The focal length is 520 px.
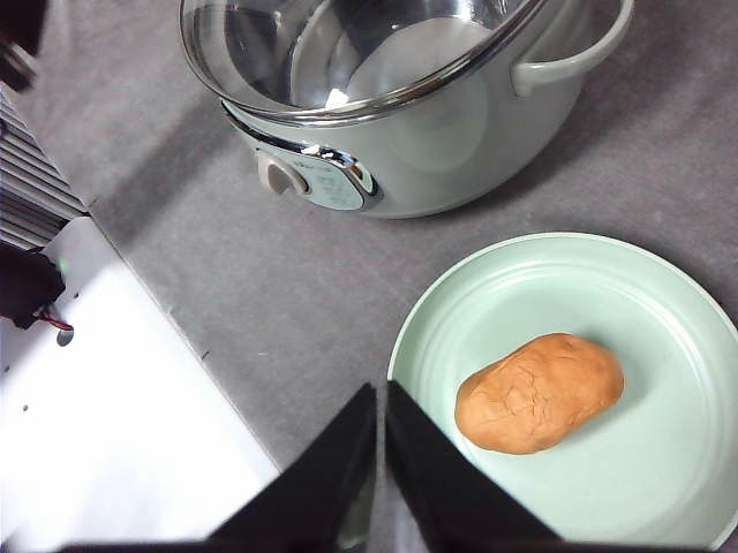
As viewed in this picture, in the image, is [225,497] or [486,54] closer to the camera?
[486,54]

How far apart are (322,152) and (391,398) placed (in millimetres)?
212

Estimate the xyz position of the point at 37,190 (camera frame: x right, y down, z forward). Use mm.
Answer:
(-959, -238, 1470)

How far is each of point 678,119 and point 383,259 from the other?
0.722ft

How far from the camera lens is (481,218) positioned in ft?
1.219

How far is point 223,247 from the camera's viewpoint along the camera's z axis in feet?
1.443

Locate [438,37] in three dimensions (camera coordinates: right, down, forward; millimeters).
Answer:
(48, -188, 413)

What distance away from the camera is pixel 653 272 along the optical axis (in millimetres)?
302

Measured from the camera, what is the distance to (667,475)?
0.282m

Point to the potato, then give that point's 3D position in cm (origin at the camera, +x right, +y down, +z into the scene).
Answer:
(541, 393), at (8.3, 6.1, 26.6)

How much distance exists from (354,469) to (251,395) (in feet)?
1.051

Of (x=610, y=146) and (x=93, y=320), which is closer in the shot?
(x=610, y=146)

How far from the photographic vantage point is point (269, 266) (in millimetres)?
418

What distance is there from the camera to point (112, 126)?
1.768 feet

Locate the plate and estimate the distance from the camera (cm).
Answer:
(646, 300), 31.0 cm

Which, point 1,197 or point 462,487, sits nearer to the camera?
point 462,487

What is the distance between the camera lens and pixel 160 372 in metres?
0.419

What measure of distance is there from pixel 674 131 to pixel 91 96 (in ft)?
1.844

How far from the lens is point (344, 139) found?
0.283m
